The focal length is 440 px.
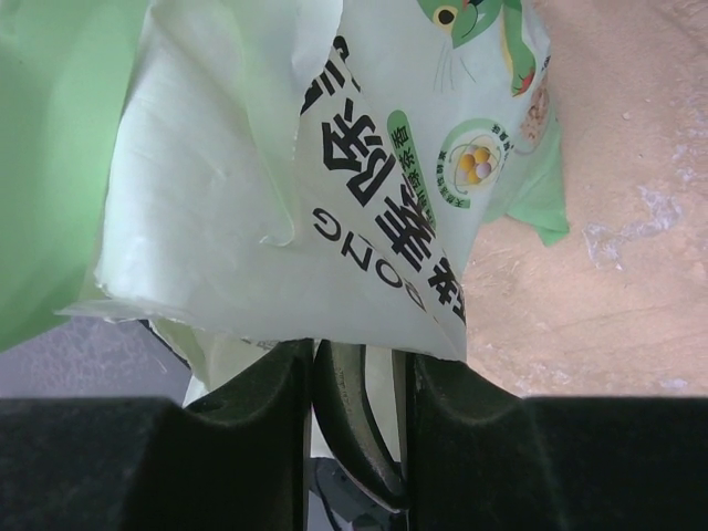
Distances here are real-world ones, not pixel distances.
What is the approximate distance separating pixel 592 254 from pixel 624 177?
5.3 centimetres

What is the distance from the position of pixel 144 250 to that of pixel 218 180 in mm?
21

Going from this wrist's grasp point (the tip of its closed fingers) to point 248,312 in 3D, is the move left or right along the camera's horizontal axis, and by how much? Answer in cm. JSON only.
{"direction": "left", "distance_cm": 2.1}

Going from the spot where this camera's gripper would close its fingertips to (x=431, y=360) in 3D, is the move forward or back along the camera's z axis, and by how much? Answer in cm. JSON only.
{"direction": "back", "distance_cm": 5.1}

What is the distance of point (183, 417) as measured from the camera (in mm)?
40

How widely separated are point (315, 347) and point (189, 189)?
0.161 ft

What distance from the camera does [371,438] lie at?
0.098m

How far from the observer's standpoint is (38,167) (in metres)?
0.087

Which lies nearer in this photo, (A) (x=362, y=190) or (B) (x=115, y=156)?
(B) (x=115, y=156)

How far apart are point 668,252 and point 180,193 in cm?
29.6

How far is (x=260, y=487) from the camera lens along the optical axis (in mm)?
61

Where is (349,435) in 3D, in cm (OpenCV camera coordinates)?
(-0.3, 3.6, 9.6)

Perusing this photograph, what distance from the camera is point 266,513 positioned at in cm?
6.8

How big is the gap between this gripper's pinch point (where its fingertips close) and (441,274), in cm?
3.7

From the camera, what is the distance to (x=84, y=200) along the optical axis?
9.1cm

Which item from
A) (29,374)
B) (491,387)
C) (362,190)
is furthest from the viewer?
(29,374)

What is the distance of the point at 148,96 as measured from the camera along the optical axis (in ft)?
0.299

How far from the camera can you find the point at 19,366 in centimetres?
64.6

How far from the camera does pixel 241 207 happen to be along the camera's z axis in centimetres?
9.2

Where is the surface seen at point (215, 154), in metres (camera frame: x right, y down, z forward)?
(-0.031, -0.025, 0.093)

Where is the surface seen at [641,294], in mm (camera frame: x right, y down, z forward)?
(187, 16, 288)

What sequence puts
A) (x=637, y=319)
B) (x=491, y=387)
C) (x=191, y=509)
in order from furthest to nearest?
(x=637, y=319), (x=491, y=387), (x=191, y=509)

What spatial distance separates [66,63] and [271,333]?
68 millimetres

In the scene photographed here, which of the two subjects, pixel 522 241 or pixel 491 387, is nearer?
pixel 491 387

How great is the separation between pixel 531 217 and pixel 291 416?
241 mm

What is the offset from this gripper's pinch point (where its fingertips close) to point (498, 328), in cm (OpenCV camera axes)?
(10.7, 2.8, 18.7)
